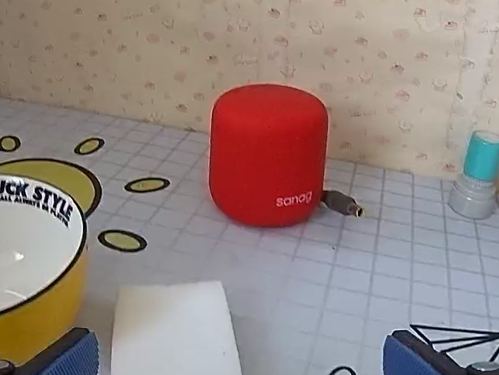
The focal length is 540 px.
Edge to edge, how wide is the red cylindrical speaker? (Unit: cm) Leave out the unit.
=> 7.5
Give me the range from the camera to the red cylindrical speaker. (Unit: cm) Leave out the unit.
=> 32.2
